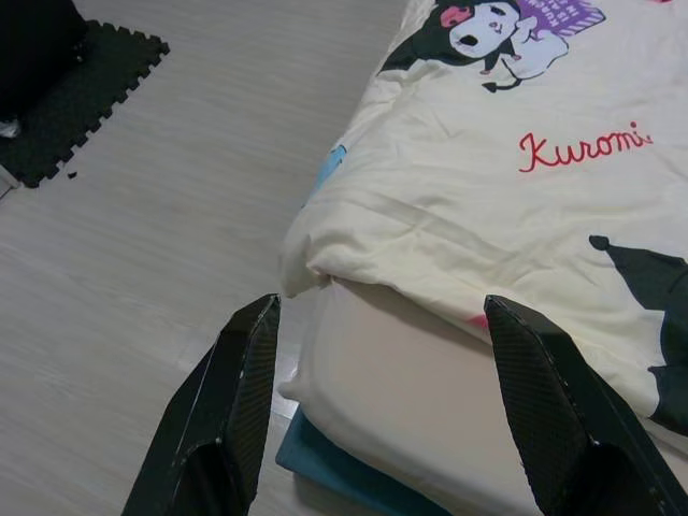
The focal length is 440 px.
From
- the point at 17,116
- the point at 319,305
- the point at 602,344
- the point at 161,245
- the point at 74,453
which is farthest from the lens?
the point at 17,116

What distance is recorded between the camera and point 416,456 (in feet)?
1.226

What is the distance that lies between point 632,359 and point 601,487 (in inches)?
13.67

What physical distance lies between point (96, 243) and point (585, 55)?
3.032 ft

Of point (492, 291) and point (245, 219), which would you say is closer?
point (492, 291)

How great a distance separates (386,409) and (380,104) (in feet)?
1.217

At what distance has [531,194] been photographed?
0.431 metres

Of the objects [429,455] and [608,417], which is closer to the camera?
[608,417]

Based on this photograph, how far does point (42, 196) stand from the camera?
0.980m

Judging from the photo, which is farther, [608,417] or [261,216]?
[261,216]

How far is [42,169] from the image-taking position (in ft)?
3.342

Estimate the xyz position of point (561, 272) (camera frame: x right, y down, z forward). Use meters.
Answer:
(0.194, 0.014, 0.390)

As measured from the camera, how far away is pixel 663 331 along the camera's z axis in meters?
0.362

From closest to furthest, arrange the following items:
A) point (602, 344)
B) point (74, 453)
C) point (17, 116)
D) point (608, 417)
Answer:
point (608, 417), point (602, 344), point (74, 453), point (17, 116)

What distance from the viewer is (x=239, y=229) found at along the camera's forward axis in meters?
0.927

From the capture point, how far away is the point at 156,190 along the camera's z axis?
0.982 metres

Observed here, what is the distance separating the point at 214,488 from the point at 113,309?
2.941 ft

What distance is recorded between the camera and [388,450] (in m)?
0.382

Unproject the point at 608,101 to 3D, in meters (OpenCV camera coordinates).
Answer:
(0.291, -0.170, 0.479)

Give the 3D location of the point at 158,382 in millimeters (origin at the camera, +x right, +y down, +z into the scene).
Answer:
(-338, 229, 797)

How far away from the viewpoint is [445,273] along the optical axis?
0.402m

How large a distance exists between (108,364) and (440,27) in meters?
0.791

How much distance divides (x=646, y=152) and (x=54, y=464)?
984 millimetres
